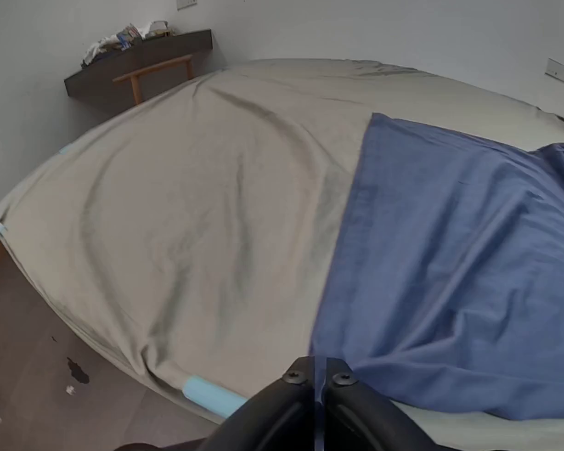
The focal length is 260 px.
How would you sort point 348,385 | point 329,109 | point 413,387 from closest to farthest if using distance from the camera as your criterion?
point 348,385 → point 413,387 → point 329,109

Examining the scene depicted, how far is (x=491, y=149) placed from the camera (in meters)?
0.370

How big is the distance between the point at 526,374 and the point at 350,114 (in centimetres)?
51.4

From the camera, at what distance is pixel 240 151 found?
390 mm

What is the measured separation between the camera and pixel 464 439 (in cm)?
9.9

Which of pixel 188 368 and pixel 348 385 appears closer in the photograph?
pixel 348 385

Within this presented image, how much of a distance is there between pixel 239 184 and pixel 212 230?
8.3 centimetres

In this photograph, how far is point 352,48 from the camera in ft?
3.775

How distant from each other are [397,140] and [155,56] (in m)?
1.352

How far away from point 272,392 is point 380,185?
26.7 cm

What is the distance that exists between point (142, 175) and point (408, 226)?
380mm

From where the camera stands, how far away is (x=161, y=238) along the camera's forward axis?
260 millimetres

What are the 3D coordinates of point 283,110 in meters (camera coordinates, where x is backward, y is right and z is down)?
(-0.524, -0.003, -0.243)

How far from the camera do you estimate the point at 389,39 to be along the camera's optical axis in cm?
103.9

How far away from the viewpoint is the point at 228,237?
252 mm

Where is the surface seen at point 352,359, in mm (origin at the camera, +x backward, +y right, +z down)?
(-149, 43, 87)

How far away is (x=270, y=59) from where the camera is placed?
133.5 cm

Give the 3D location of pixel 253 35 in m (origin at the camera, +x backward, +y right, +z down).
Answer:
(-1.302, -0.210, -1.124)

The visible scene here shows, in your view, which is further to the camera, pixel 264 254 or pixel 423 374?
pixel 264 254

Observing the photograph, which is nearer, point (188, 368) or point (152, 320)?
point (188, 368)

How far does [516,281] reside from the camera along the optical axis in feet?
0.540

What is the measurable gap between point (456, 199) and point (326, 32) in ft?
4.389

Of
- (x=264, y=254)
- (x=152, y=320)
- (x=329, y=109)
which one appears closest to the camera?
(x=152, y=320)
